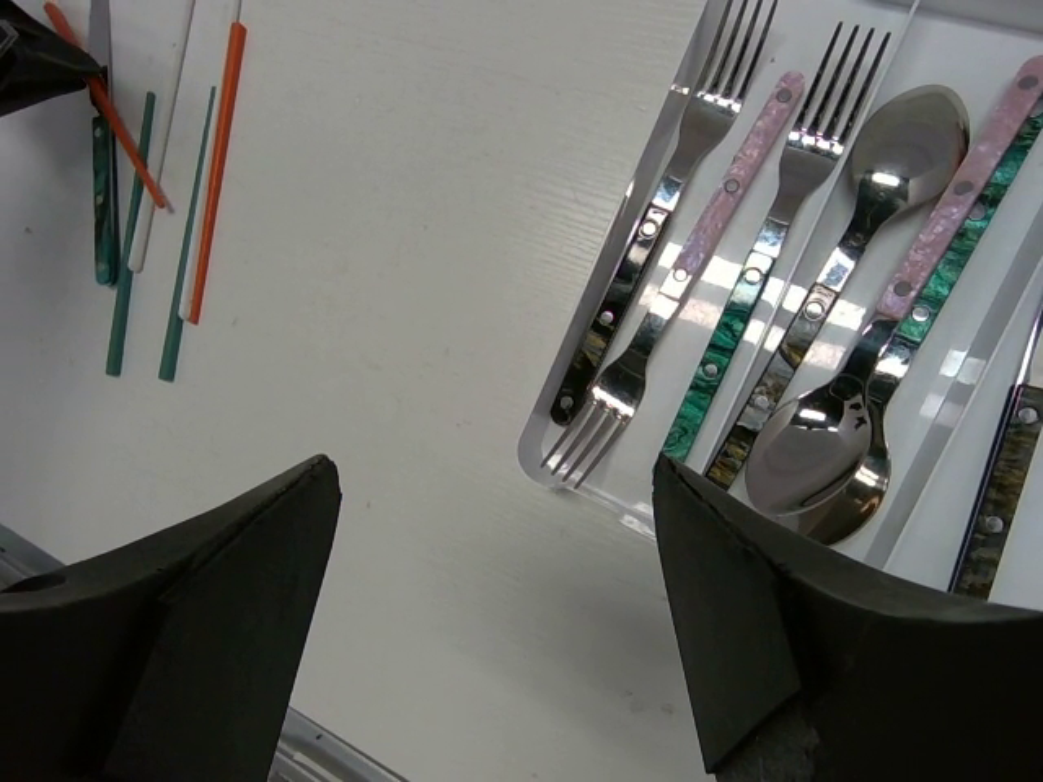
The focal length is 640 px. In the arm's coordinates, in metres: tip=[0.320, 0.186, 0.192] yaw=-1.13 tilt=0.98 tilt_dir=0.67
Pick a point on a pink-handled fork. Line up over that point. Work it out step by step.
Pink-handled fork: at (740, 165)
Where the gripper would land: (623, 455)
Offset right in the image ~ 0.057 m
Offset up in the image ~ 0.135 m
Image right, in the arm's axes = (cos(yaw), sin(yaw)) = (cos(-1.13), sin(-1.13)) = (0.427, -0.904)
Image up, in the arm's axes = (-sin(yaw), cos(yaw)) = (0.904, 0.427)
Move = offset right * image right + offset up * image up = 0.057 * (0.427, -0.904) + 0.135 * (0.904, 0.427) = (0.146, 0.006) m
Target = tip + move = (0.320, 0.186) + (0.146, 0.006) = (0.466, 0.192) m
Distance to move = sqrt(0.146**2 + 0.006**2) = 0.146 m
Lined up before the move (within 0.02 m)? 0.146 >= 0.02, so no
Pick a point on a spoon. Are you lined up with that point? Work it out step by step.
Spoon: at (888, 153)
Where the gripper would land: (623, 455)
Offset right in the image ~ 0.118 m
Offset up in the image ~ 0.131 m
Image right, in the arm's axes = (cos(yaw), sin(yaw)) = (cos(-1.13), sin(-1.13)) = (0.427, -0.904)
Image up, in the arm's axes = (-sin(yaw), cos(yaw)) = (0.904, 0.427)
Move = offset right * image right + offset up * image up = 0.118 * (0.427, -0.904) + 0.131 * (0.904, 0.427) = (0.169, -0.051) m
Target = tip + move = (0.320, 0.186) + (0.169, -0.051) = (0.489, 0.135) m
Distance to move = sqrt(0.169**2 + (-0.051)**2) = 0.177 m
Lined up (within 0.02 m)? 0.177 >= 0.02, so no
